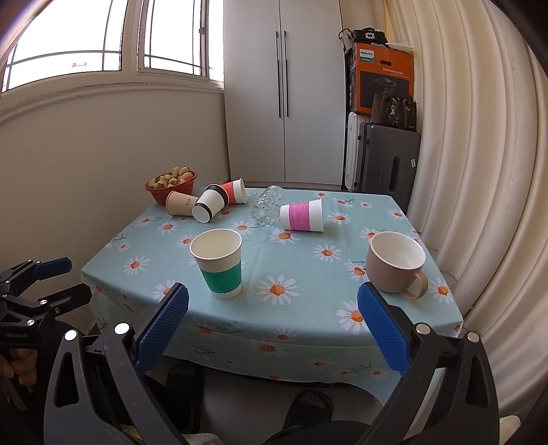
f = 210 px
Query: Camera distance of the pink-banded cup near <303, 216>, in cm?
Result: Around 43.7 cm.
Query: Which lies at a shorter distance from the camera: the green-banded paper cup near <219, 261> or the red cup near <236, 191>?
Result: Closer: the green-banded paper cup
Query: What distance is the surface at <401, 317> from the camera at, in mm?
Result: Estimated at 72 mm.
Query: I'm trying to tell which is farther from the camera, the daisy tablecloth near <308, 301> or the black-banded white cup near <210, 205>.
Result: Farther: the black-banded white cup
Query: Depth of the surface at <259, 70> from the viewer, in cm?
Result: About 136.4 cm.
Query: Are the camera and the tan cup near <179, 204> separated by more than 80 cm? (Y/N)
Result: N.
